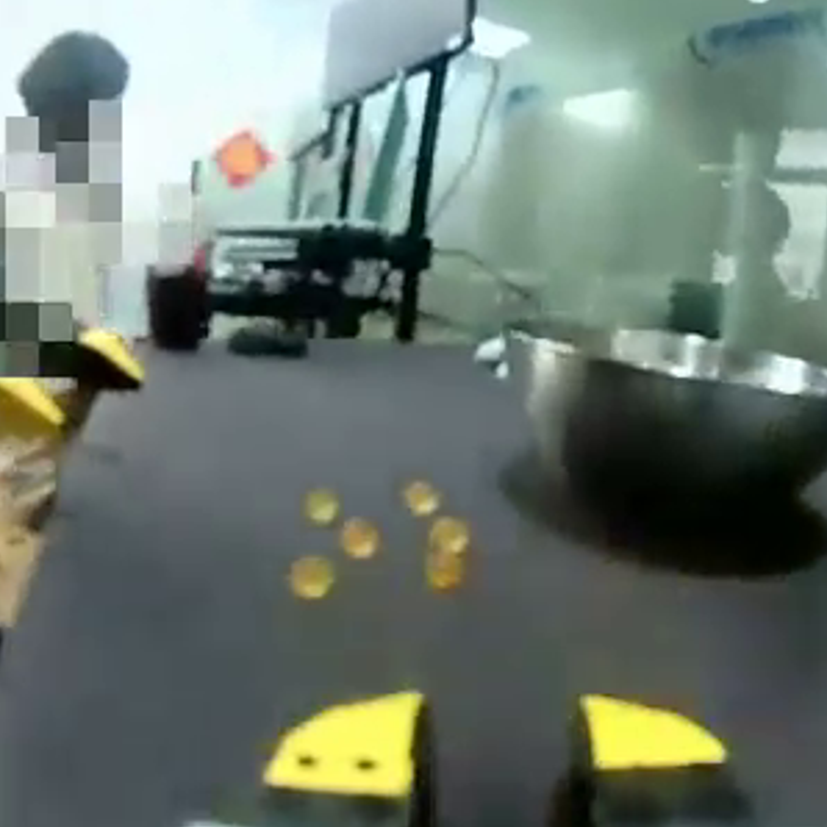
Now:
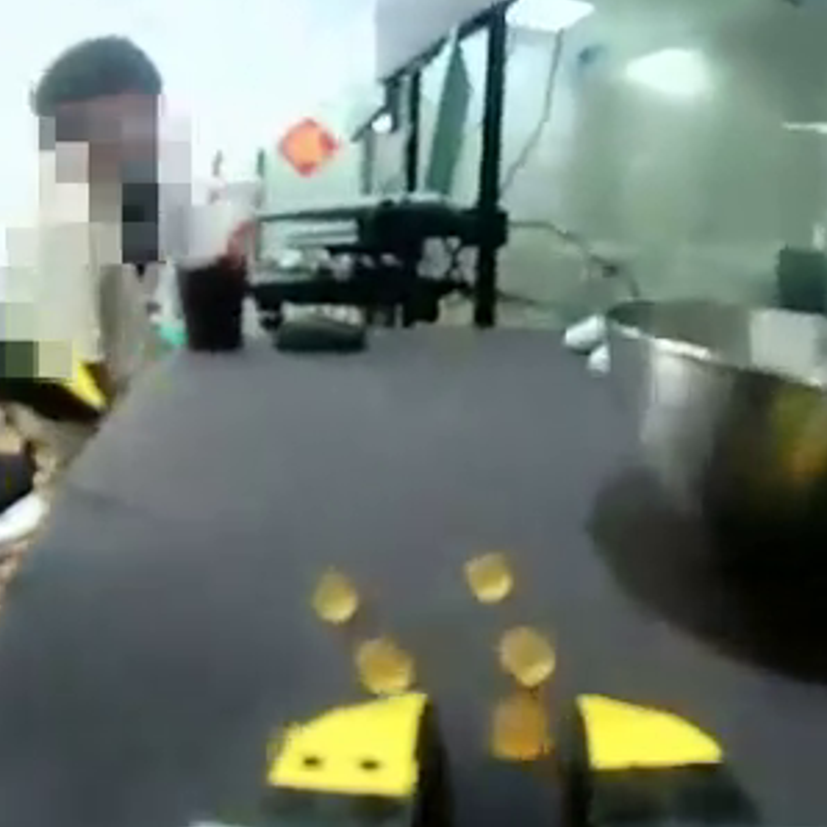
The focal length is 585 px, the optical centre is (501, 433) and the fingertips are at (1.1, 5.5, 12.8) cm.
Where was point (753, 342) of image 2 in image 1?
[622, 353]
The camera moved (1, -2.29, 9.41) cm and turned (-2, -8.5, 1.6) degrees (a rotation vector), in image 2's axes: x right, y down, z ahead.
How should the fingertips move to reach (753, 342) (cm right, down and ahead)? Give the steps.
Match in image 1: (622, 353)
Lens distortion: too large to triangulate
Estimated depth ≈ 26.8 cm
Right of the camera ≈ 12.5 cm
Down from the camera ≈ -4.5 cm
Offset = (right, down, depth) - fingertips = (12.5, -4.5, 26.8) - (1.1, 5.5, 12.8) = (11.4, -10.0, 14.0) cm
Between the fingers? no
